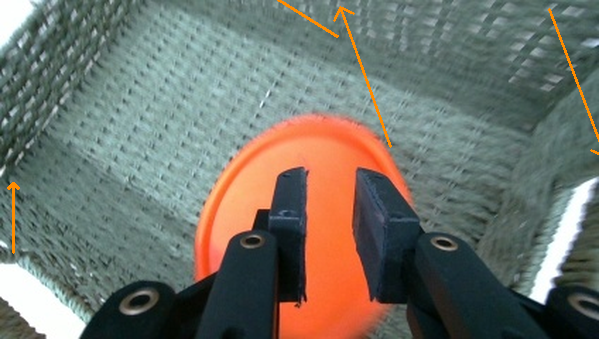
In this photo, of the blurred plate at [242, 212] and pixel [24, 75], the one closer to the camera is the blurred plate at [242, 212].
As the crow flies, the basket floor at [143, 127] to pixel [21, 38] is 11.1 cm.
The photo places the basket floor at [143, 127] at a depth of 27.0 cm.
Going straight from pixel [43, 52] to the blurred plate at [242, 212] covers 22.7 cm.
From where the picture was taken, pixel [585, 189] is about 13.1 cm away.
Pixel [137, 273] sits 23.1 cm from the camera.
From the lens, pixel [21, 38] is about 24.4 cm away.
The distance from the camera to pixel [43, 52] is 25.9 cm.
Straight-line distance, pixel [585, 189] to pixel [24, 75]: 38.4 cm.
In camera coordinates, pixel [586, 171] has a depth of 12.7 cm.
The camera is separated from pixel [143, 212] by 24.6 cm.
